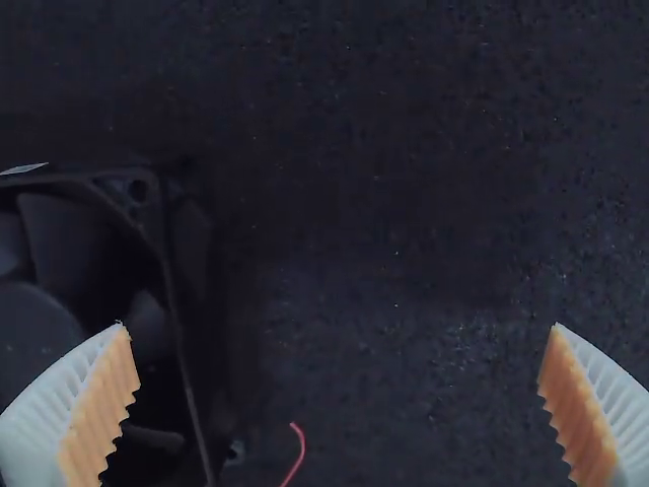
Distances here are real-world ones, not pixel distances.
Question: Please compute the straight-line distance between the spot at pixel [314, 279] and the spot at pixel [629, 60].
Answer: 10.2 centimeters

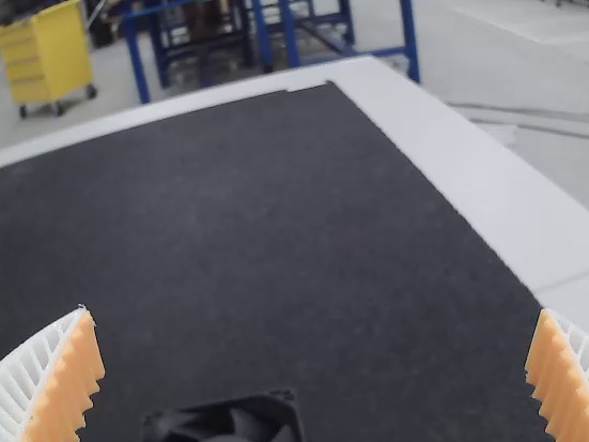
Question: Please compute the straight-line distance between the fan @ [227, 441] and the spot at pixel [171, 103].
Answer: 87.4 centimeters

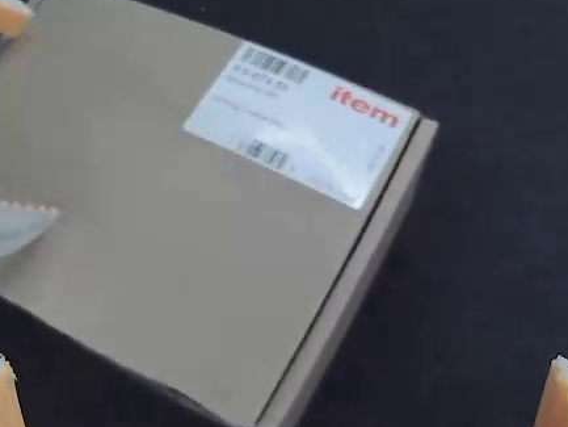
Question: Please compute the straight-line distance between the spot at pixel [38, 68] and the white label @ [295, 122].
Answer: 10.4 centimeters

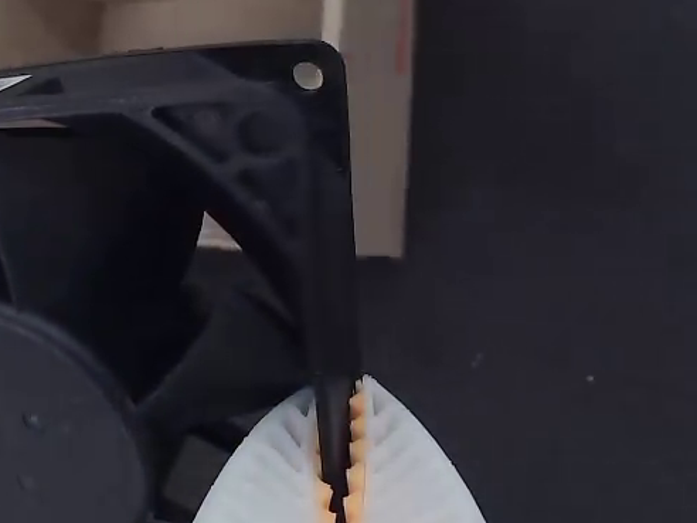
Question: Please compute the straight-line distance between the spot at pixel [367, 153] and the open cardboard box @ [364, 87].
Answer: 2.3 centimeters

